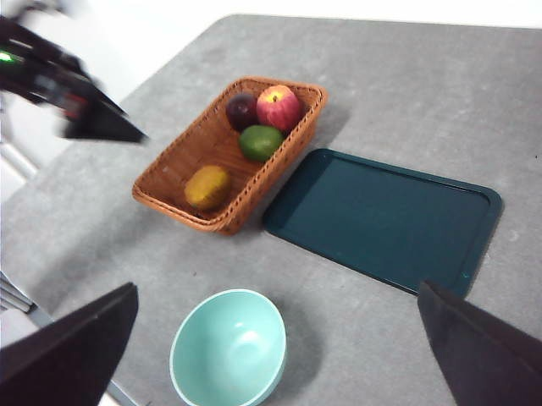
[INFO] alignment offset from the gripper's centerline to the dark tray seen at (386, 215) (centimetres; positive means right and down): (13.6, 11.7)
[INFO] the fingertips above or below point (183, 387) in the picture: above
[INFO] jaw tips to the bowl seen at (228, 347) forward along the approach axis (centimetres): 23.4
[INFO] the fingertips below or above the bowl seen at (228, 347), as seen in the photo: above
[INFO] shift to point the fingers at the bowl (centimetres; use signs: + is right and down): (-5.6, 23.3)
